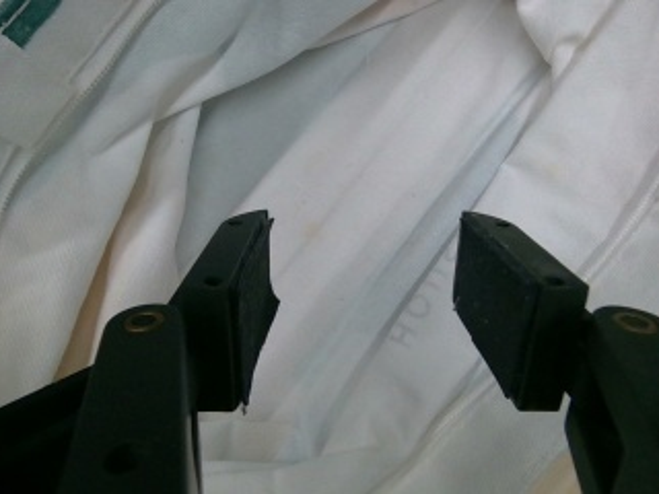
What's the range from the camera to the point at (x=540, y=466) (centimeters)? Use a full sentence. From the lens, the point at (x=540, y=466) is about 13.3 centimeters away.
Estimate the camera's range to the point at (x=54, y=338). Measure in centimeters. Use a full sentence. From the lens, the point at (x=54, y=338) is about 14.9 centimeters away.
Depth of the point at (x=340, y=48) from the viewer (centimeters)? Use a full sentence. Seen from the camera, the point at (x=340, y=48) lies at a depth of 21.6 centimeters.
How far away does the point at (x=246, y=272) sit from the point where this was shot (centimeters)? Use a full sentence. The point at (x=246, y=272) appears at a camera distance of 8.7 centimeters.
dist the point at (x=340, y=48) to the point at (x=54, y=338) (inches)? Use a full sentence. Measured point to point, the point at (x=340, y=48) and the point at (x=54, y=338) are 6.8 inches apart.
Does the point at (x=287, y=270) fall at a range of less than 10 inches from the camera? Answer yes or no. Yes
